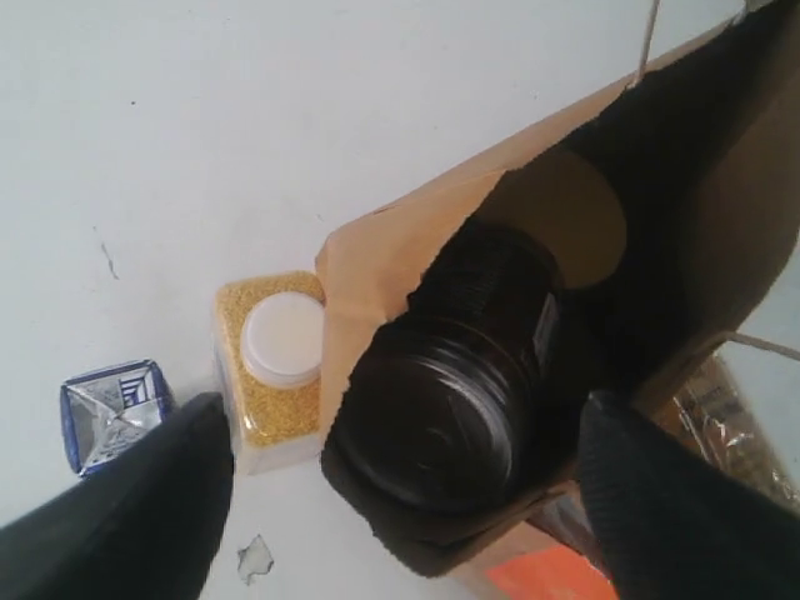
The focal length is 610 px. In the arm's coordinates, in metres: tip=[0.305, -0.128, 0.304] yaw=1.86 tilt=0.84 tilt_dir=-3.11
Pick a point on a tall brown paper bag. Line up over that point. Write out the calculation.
Tall brown paper bag: pixel (376, 256)
Spot straight below the gripper: (264, 527)
Error right in the picture: about 0.014 m
Error up in the picture: about 0.080 m
Picture right, in the arm's axes = (cos(yaw), sin(yaw)) = (cos(1.86), sin(1.86)) = (-0.285, 0.958)
Picture up, in the arm's axes = (-sin(yaw), cos(yaw)) = (-0.958, -0.285)
Move = error right * picture right + error up * picture up = 0.014 * (-0.285, 0.958) + 0.080 * (-0.958, -0.285) = (-0.081, -0.009) m
New position = tip + move = (0.305, -0.128) + (-0.081, -0.009) = (0.224, -0.137) m
Length of the move = sqrt((-0.081)^2 + (-0.009)^2) = 0.081 m
Lined up before the move (within 0.02 m)? 0.081 >= 0.02, so no
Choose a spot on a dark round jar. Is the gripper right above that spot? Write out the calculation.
Dark round jar: pixel (431, 413)
Spot straight below the gripper: (264, 527)
Error right in the picture: about 0.039 m
Error up in the picture: about 0.028 m
Picture right, in the arm's axes = (cos(yaw), sin(yaw)) = (cos(1.86), sin(1.86)) = (-0.285, 0.958)
Picture up, in the arm's axes = (-sin(yaw), cos(yaw)) = (-0.958, -0.285)
Move = error right * picture right + error up * picture up = 0.039 * (-0.285, 0.958) + 0.028 * (-0.958, -0.285) = (-0.038, 0.029) m
New position = tip + move = (0.305, -0.128) + (-0.038, 0.029) = (0.267, -0.099) m
Length of the move = sqrt((-0.038)^2 + 0.029^2) = 0.048 m
Lined up (within 0.02 m)? 0.048 >= 0.02, so no
